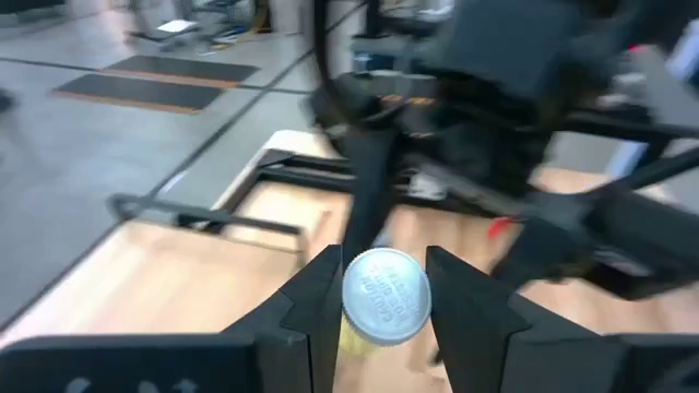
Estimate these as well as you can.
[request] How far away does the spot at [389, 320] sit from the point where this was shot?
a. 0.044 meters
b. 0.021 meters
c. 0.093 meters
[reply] c
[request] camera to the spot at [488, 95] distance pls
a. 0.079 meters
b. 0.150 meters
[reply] b
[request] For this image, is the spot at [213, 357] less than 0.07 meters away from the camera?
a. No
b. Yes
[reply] b
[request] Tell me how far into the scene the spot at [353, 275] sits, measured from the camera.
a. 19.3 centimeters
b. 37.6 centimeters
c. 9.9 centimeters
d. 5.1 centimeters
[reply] c
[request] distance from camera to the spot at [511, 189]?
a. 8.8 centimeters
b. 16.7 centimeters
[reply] b
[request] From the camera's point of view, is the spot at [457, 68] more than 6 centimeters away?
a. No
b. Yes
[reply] b
